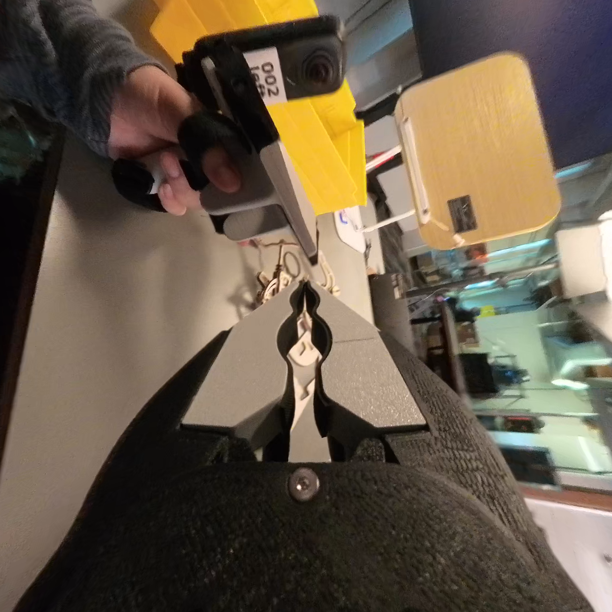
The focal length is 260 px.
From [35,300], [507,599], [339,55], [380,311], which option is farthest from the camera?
[380,311]

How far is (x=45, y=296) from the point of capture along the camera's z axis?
0.15 m

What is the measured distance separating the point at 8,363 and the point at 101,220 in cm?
10.0

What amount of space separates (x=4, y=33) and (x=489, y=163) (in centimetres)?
63.1

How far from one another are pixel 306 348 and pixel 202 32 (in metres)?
0.34

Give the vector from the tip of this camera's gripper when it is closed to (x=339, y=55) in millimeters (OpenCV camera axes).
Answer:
(25, -170, 35)

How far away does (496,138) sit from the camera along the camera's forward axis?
0.48 m

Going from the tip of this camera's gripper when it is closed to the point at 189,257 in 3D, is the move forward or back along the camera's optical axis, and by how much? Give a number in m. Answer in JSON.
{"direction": "forward", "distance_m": 0.077}

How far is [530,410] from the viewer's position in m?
4.95

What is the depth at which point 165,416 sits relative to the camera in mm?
67

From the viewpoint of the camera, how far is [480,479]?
5.4 cm

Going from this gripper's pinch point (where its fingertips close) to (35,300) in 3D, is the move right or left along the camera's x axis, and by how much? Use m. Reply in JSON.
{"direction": "left", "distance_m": 0.150}

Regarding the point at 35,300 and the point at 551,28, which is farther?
the point at 551,28

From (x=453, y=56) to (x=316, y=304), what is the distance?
165.4cm

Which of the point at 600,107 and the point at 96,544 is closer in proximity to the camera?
the point at 96,544

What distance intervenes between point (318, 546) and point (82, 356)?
0.581ft

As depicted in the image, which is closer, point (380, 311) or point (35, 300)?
point (35, 300)

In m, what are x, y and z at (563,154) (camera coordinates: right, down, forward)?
(1.648, -0.971, 1.642)

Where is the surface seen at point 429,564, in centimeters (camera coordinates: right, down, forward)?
(1.9, 4.1, 4.1)

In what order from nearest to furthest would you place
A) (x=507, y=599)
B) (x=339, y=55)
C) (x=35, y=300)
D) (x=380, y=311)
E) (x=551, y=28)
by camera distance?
(x=507, y=599) < (x=35, y=300) < (x=339, y=55) < (x=380, y=311) < (x=551, y=28)

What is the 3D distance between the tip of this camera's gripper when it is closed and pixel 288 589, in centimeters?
12.8

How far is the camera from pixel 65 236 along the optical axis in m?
0.16

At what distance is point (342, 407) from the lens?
0.226 feet

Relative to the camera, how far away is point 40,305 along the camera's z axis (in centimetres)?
14.4

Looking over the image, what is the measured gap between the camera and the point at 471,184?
0.50m

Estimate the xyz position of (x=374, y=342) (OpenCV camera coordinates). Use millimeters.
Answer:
(24, 13, 91)
